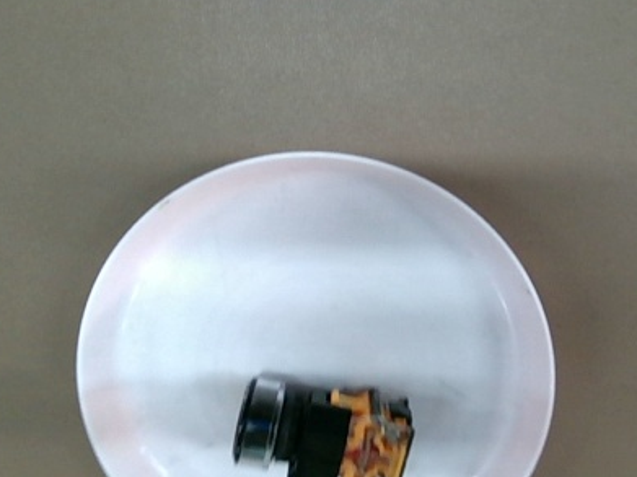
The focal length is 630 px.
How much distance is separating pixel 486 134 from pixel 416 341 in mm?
85

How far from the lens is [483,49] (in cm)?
23.1

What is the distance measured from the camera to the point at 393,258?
0.806ft

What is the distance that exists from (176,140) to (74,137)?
39mm

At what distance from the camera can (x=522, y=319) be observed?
0.23m

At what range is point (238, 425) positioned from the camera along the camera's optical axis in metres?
0.23

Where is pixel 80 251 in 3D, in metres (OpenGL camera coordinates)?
(-0.094, -0.006, -0.258)

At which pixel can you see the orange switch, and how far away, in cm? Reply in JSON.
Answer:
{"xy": [326, 440], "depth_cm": 23.3}

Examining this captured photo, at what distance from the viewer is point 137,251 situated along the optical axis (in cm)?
24.1

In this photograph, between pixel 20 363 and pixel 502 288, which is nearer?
pixel 502 288

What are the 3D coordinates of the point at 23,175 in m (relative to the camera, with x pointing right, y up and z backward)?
(-0.113, 0.024, -0.255)

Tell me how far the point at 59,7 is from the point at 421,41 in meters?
0.13

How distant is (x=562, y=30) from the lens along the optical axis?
22.7cm

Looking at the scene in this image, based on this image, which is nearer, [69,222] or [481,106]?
[481,106]

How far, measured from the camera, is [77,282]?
261 millimetres

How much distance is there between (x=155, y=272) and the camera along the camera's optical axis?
0.25 metres
